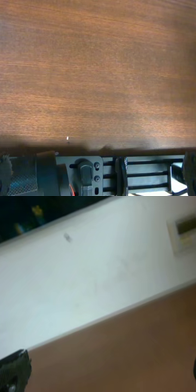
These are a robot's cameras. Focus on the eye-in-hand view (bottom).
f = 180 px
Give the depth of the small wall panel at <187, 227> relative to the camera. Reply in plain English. Approximately 24.5in.
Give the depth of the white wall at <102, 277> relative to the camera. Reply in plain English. Approximately 26.3in.
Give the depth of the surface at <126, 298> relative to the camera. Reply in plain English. Approximately 27.7in.
